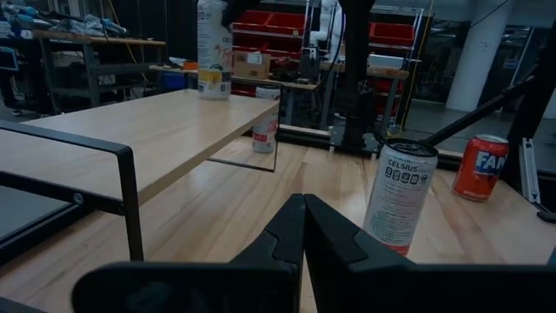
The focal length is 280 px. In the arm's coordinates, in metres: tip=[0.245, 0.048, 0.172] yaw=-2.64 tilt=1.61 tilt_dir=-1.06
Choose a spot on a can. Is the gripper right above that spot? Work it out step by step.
Can: at (213, 47)
Where the gripper would land: below the image
Error right in the image ≈ -0.132 m
Error up in the image ≈ 0.401 m
Image right, in the arm's axes = (cos(yaw), sin(yaw)) = (cos(-2.64), sin(-2.64)) = (-0.877, -0.481)
Image up, in the arm's axes = (-sin(yaw), cos(yaw)) = (0.481, -0.877)
Move = error right · image right + error up · image up = -0.132 · (-0.877, -0.481) + 0.401 · (0.481, -0.877) = (0.309, -0.288) m
Goal = tip + move = (0.245, 0.048) + (0.309, -0.288) = (0.554, -0.240) m
Length of the move = √(0.309² + (-0.288)²) = 0.422 m
Lined up (within 0.02 m)? 0.422 ≥ 0.02, so no
